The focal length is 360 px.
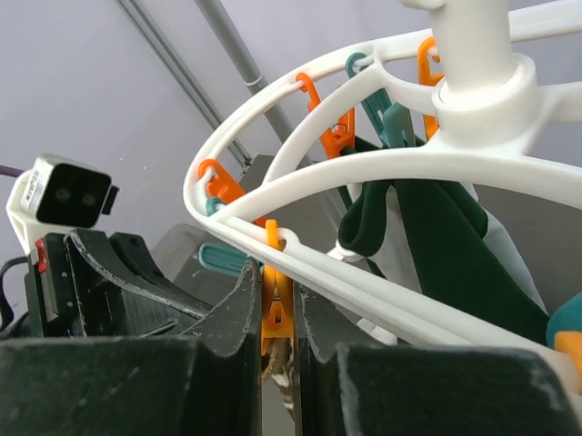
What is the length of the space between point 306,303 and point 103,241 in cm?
16.8

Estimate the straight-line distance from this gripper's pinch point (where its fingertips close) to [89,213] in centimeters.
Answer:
17.2

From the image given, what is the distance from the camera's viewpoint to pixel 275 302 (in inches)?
4.70

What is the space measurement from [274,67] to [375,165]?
588 millimetres

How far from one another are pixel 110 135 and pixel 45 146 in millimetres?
119

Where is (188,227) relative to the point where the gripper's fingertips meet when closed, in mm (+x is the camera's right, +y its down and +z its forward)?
(-238, -5, 693)

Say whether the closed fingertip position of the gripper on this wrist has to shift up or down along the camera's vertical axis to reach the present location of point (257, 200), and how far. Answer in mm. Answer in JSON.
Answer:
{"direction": "up", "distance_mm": 29}

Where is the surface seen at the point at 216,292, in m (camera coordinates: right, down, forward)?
(-0.160, 0.155, 0.768)

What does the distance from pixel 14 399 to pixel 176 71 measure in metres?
0.87

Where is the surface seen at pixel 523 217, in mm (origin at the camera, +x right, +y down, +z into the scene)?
(387, -6, 588)

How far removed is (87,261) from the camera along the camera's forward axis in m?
0.20

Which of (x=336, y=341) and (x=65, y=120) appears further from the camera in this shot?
(x=65, y=120)

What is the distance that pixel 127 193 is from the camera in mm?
779

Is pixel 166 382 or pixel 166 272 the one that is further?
pixel 166 272

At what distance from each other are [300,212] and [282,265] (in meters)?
0.67

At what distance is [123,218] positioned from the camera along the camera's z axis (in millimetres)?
784

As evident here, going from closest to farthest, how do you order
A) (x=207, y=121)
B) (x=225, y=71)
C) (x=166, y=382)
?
(x=166, y=382) < (x=225, y=71) < (x=207, y=121)

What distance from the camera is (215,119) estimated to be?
0.90 metres

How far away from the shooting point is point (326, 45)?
559 mm

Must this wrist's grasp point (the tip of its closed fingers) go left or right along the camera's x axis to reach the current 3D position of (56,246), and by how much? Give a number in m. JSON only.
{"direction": "left", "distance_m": 0.132}

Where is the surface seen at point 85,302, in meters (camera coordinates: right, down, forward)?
(-0.114, 0.045, 0.196)

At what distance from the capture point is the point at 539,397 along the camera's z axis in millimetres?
31

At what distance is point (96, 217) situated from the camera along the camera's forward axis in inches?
9.99

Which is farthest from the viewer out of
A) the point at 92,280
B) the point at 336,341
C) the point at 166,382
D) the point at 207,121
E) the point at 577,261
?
the point at 207,121

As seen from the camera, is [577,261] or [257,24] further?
[257,24]

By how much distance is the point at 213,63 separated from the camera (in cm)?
74.4
